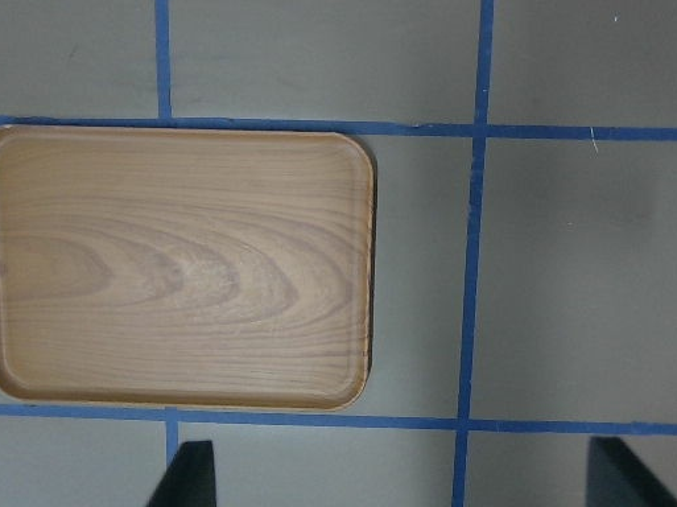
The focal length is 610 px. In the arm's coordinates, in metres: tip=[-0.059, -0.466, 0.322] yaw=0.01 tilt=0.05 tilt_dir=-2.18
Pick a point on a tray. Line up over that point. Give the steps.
Tray: at (165, 266)
Spot straight below the gripper: (376, 248)
Error right in the image ≈ -0.169 m
Error up in the image ≈ -0.014 m
Image right, in the arm's axes = (cos(yaw), sin(yaw)) = (cos(0.01), sin(0.01)) = (1.000, 0.010)
Image up, in the arm's axes = (-sin(yaw), cos(yaw)) = (-0.010, 1.000)
Move = error right × image right + error up × image up = -0.169 × (1.000, 0.010) + (-0.014) × (-0.010, 1.000) = (-0.169, -0.016) m
Goal = tip + move = (-0.059, -0.466) + (-0.169, -0.016) = (-0.228, -0.482) m
Length of the move = √((-0.169)² + (-0.016)²) = 0.170 m
Lined up before moving (within 0.02 m)? 0.170 ≥ 0.02, so no
